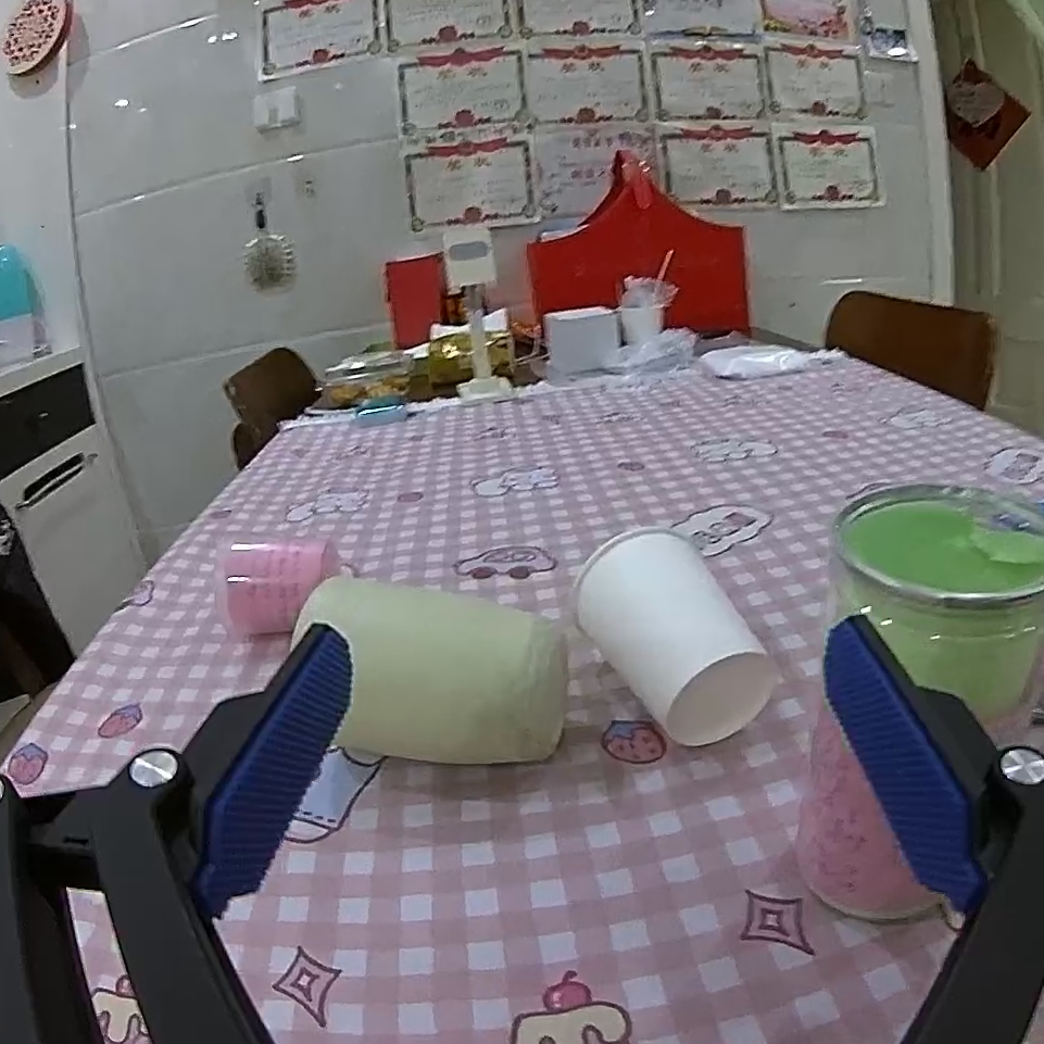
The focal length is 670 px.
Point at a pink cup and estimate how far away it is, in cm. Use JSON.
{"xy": [267, 576], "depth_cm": 35.7}
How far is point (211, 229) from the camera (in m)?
1.251
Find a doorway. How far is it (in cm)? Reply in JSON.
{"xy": [1022, 213], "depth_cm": 190.0}
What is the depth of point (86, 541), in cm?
119.3
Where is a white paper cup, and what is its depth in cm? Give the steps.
Pixel: (648, 601)
Opposite edges: (623, 678), (725, 593)
Span in pixels = sqrt((725 - 623)**2 + (678 - 593)**2) = 133 px
Actual span ~ 5.8 cm
Distance = focal length * actual span / span in pixels = 670 * 5.8 / 133 = 29.2 cm
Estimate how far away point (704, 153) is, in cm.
136.4
